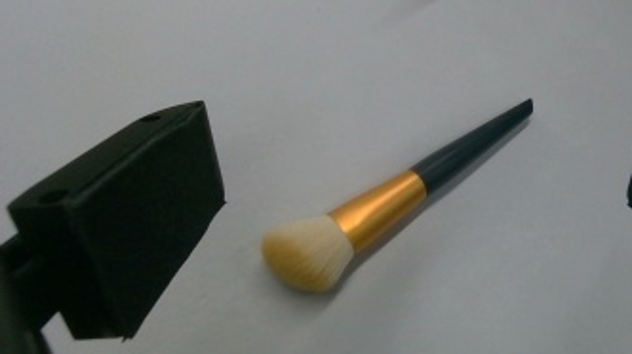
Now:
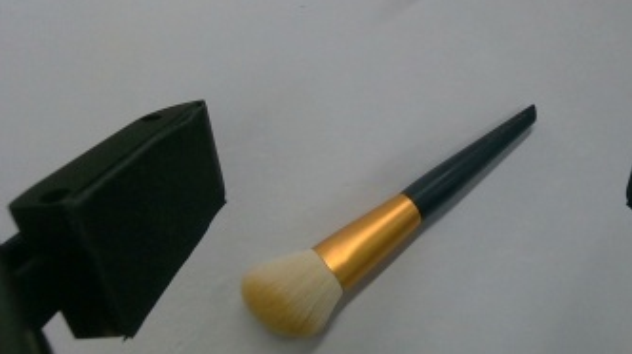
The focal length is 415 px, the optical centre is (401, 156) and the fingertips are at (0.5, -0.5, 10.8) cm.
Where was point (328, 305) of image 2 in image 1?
[340, 263]
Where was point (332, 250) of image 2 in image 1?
[345, 216]
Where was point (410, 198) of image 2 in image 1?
[417, 173]
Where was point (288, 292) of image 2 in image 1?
[304, 247]
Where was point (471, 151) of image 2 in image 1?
[472, 136]
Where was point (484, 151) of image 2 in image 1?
[484, 137]
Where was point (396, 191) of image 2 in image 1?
[403, 169]
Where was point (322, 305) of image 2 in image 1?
[335, 262]
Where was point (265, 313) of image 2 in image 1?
[282, 266]
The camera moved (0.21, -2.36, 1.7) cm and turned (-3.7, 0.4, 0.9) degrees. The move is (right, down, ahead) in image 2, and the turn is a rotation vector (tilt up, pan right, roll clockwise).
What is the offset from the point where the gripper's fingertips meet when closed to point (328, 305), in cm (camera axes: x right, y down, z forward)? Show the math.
In image 1: (340, 263)
Lens distortion: small
Without the rotation = (340, 263) rotated by (3.7, -0.4, -0.9) degrees = (339, 236)
Disparity in y = 236 - 305 = -69 px
Pixels from centre = 236 - 156 = 80 px
Depth = (focal length · move down - pixels from centre · move ahead) / disparity = (415 · (-2.36) - 80 · 1.7) / (-69) = (-979.4 - 136) / (-69) = -1115.4 / (-69) = 16.2 cm
Right of the camera = (x - centre x) · depth / focal length = (328 - 401) · 16.2 / 415 = -2.8 cm
Down from the camera = (y - centre y) · depth / focal length = (305 - 156) · 16.2 / 415 = 5.8 cm
From the fingertips = (right, down, depth) - fingertips = (-2.8, 5.8, 16.2) - (0.5, -0.5, 10.8) = (-3.3, 6.3, 5.4) cm
Between the fingers? no
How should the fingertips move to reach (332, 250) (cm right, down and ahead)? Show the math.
In image 1: (345, 216)
Lens distortion: small
Without the rotation = (345, 216) rotated by (3.7, -0.4, -0.9) degrees = (343, 190)
Disparity in y = 190 - 250 = -60 px
Pixels from centre = 190 - 156 = 34 px
Depth = (focal length · move down - pixels from centre · move ahead) / disparity = (415 · (-2.36) - 34 · 1.7) / (-60) = (-979.4 - 57.8) / (-60) = -1037.2 / (-60) = 17.3 cm
Right of the camera = (x - centre x) · depth / focal length = (332 - 401) · 17.3 / 415 = -2.9 cm
Down from the camera = (y - centre y) · depth / focal length = (250 - 156) · 17.3 / 415 = 3.9 cm
From the fingertips = (right, down, depth) - fingertips = (-2.9, 3.9, 17.3) - (0.5, -0.5, 10.8) = (-3.4, 4.4, 6.5) cm
Between the fingers? no
